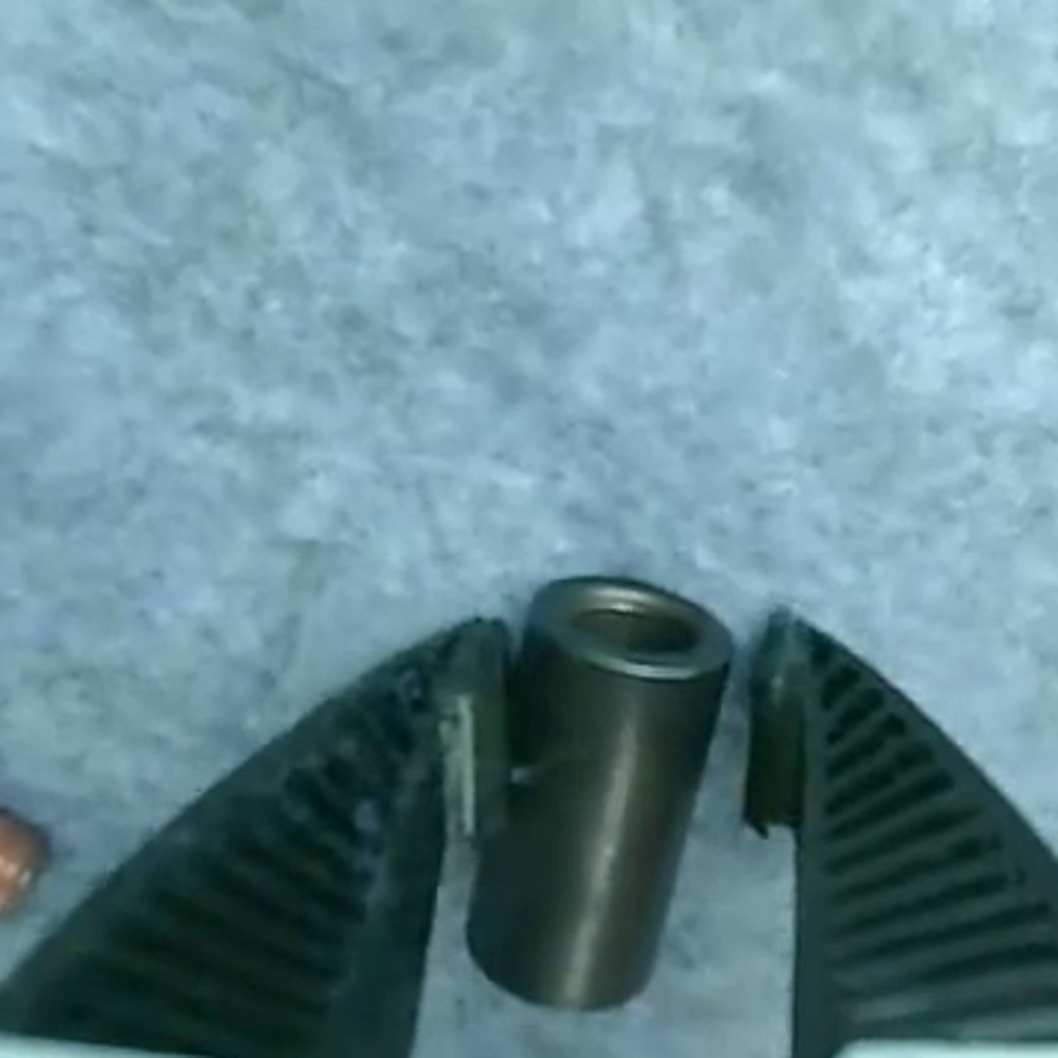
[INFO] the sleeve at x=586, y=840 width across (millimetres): 16
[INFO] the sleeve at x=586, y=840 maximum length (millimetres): 37
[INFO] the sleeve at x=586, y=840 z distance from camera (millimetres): 110
